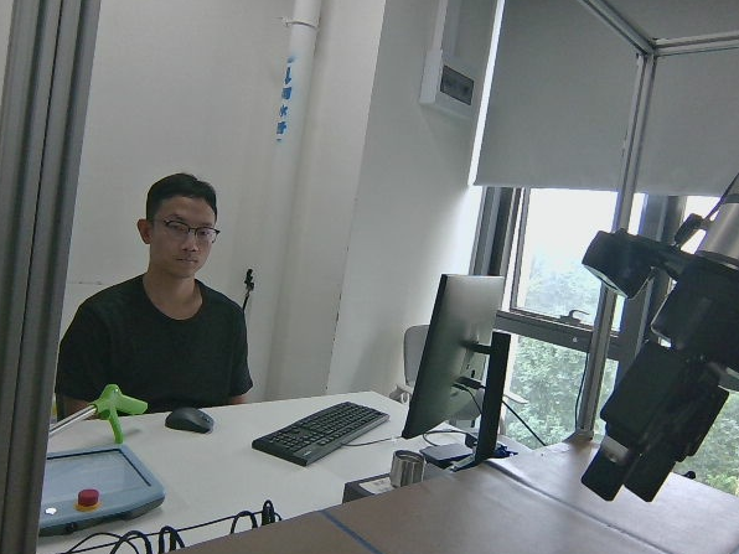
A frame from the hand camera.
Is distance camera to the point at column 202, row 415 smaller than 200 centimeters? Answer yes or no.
Yes.
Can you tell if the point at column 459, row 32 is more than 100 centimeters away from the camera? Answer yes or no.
Yes.
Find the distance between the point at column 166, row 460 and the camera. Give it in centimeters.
114.1 centimeters.
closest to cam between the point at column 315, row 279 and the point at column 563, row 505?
The point at column 563, row 505.
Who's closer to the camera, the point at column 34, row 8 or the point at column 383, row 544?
The point at column 34, row 8.
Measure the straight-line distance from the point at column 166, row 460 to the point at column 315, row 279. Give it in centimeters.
157.0 centimeters.
